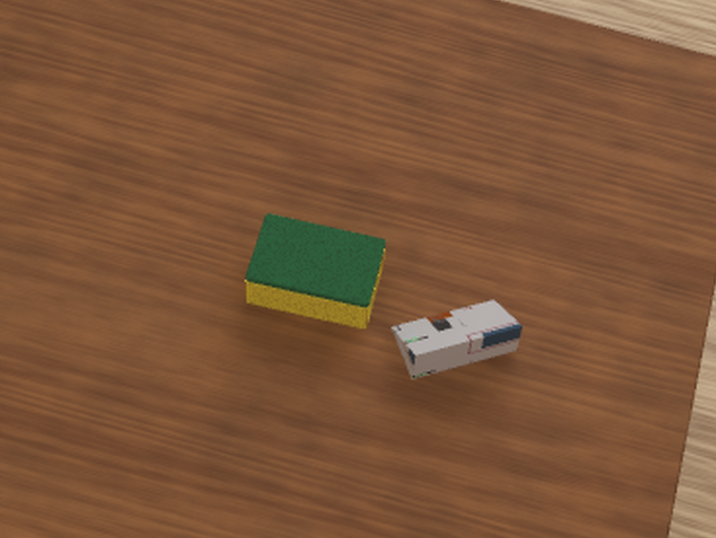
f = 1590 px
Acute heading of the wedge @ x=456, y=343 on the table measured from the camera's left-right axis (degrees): 18
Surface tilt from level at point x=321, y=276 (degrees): 0
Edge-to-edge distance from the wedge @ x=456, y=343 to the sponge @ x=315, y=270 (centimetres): 1.8
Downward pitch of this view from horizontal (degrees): 57
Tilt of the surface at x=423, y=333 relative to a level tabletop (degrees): 37
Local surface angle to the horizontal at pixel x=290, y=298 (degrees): 89
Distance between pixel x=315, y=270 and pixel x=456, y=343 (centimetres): 11.9
